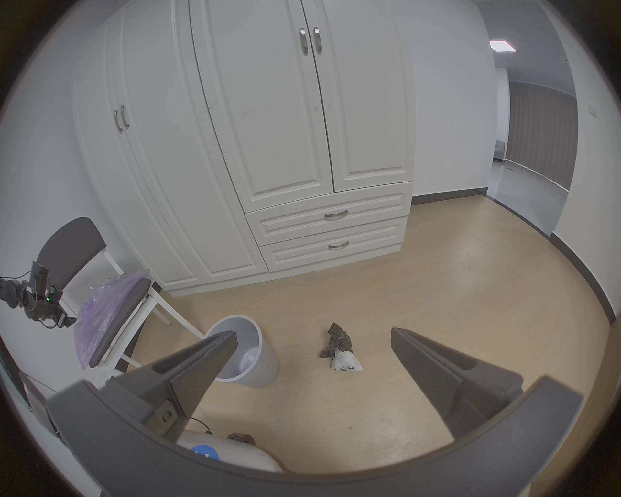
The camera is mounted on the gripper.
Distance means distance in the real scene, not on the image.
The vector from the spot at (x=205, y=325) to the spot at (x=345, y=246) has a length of 87.8 centimeters.
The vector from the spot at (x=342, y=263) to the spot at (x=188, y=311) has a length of 100.7 centimeters.
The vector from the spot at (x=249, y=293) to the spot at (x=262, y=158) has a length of 71.3 centimeters.
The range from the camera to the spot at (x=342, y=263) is 96.3 centimeters.
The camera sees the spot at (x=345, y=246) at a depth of 87.9 centimeters.
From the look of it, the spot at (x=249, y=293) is 92.1 centimeters from the camera.
